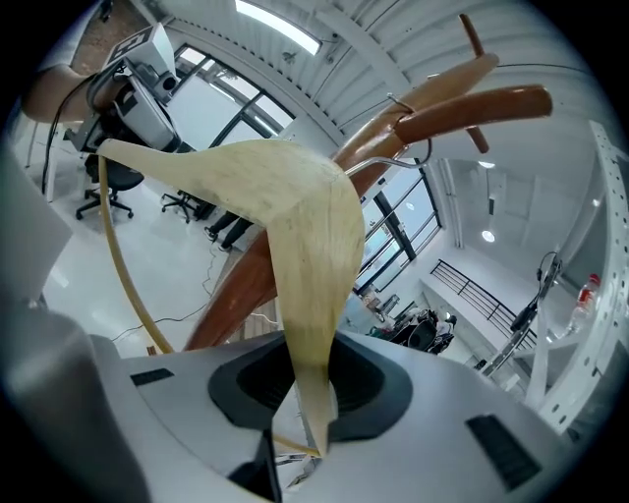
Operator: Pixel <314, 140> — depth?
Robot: Roughly 8.3 feet.
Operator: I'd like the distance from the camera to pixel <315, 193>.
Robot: About 0.2 feet from the camera.
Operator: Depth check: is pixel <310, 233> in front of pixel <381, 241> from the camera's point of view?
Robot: Yes.
